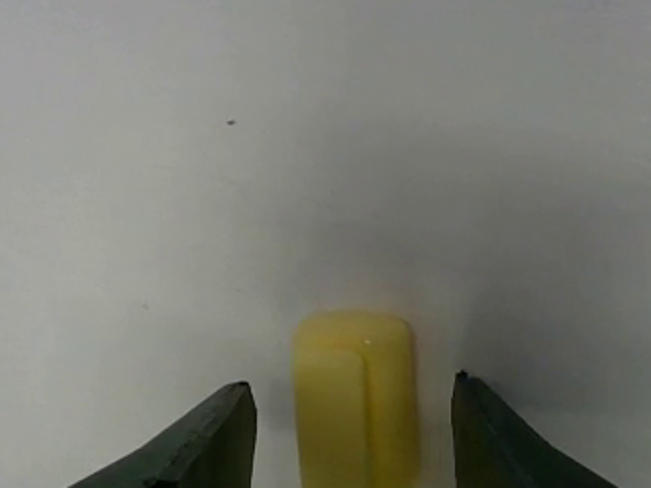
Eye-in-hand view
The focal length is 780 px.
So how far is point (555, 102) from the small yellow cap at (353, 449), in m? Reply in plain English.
Roughly 0.070 m in a straight line.
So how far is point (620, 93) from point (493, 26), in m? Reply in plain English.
Roughly 0.025 m in a straight line.
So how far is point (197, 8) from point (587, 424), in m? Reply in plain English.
Roughly 0.112 m in a straight line.
